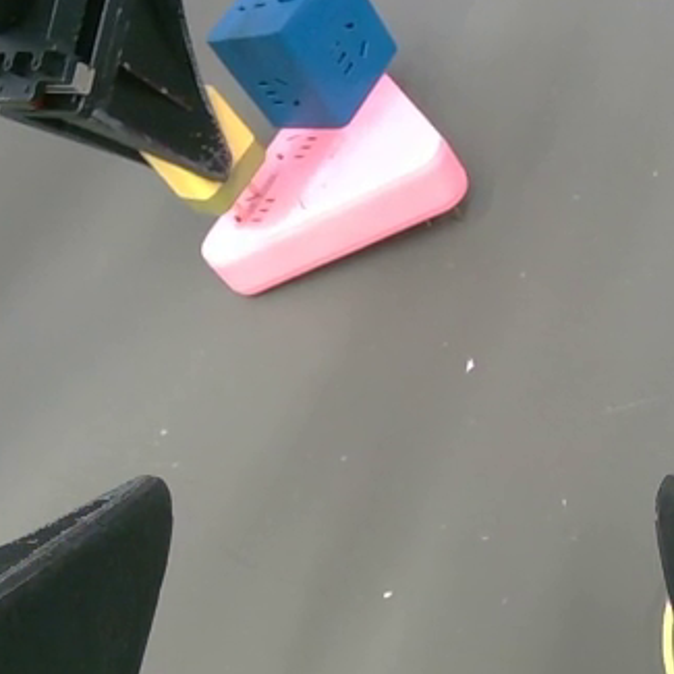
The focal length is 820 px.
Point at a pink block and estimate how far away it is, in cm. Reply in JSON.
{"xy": [330, 193], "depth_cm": 38.7}
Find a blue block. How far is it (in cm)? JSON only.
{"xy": [305, 44], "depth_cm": 38.0}
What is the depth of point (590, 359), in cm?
35.1
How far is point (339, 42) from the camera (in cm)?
39.2
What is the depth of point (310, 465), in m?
0.37
